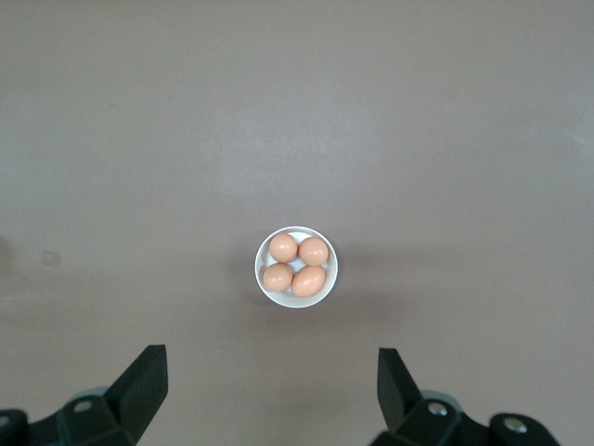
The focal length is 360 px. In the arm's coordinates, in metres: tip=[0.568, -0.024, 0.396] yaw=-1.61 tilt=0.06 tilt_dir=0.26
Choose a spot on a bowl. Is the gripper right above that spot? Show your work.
Bowl: at (285, 297)
Spot straight below the gripper: (293, 252)
Error right in the picture ≈ -0.013 m
Error up in the picture ≈ -0.068 m
Picture right, in the arm's axes = (cos(yaw), sin(yaw)) = (cos(-1.61), sin(-1.61)) = (-0.039, -0.999)
Picture up, in the arm's axes = (-sin(yaw), cos(yaw)) = (0.999, -0.039)
Move = error right × picture right + error up × picture up = -0.013 × (-0.039, -0.999) + (-0.068) × (0.999, -0.039) = (-0.067, 0.016) m
New position = tip + move = (0.568, -0.024) + (-0.067, 0.016) = (0.501, -0.008) m
Distance to move = √((-0.067)² + 0.016²) = 0.069 m
Lined up (within 0.02 m)? 0.069 ≥ 0.02, so no
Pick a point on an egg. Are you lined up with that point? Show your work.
Egg: at (308, 281)
Spot straight below the gripper: (293, 252)
Error right in the picture ≈ 0.021 m
Error up in the picture ≈ -0.040 m
Picture right, in the arm's axes = (cos(yaw), sin(yaw)) = (cos(-1.61), sin(-1.61)) = (-0.039, -0.999)
Picture up, in the arm's axes = (-sin(yaw), cos(yaw)) = (0.999, -0.039)
Move = error right × picture right + error up × picture up = 0.021 × (-0.039, -0.999) + (-0.040) × (0.999, -0.039) = (-0.041, -0.019) m
New position = tip + move = (0.568, -0.024) + (-0.041, -0.019) = (0.527, -0.043) m
Distance to move = √((-0.041)² + (-0.019)²) = 0.045 m
Lined up (within 0.02 m)? 0.045 ≥ 0.02, so no
